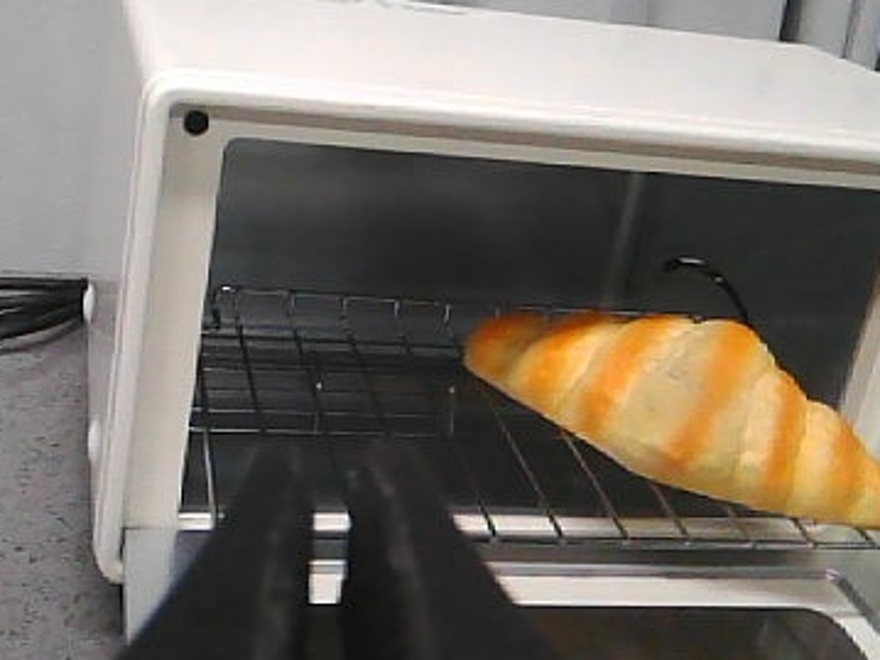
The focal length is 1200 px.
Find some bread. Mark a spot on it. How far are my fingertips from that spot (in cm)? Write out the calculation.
Where the fingertips would meet: pixel (333, 530), depth ≈ 11.6 cm
Bread: pixel (687, 401), depth ≈ 41.7 cm
Forward = object depth − fingertip depth = 41.7 − 11.6 = 30.1 cm
Right of the fingertips ≈ 12.1 cm
Down from the fingertips ≈ 4.1 cm
Total distance = √(forward² + right² + down²) = √(30.1² + 12.1² + 4.1²) = 32.7 cm
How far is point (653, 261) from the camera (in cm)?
63.0
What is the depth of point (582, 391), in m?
0.435
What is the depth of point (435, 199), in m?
0.592
